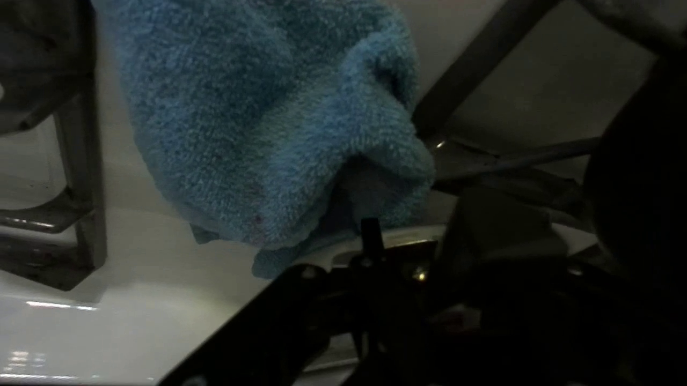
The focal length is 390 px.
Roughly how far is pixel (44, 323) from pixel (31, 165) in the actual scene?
211 mm
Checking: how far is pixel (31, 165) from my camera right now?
222 mm
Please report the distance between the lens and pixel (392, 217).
185 mm
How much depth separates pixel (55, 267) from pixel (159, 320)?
89 mm
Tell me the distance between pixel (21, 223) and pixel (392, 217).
216 mm
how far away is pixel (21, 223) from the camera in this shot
230 mm
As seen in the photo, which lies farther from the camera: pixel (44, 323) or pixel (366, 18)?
pixel (44, 323)
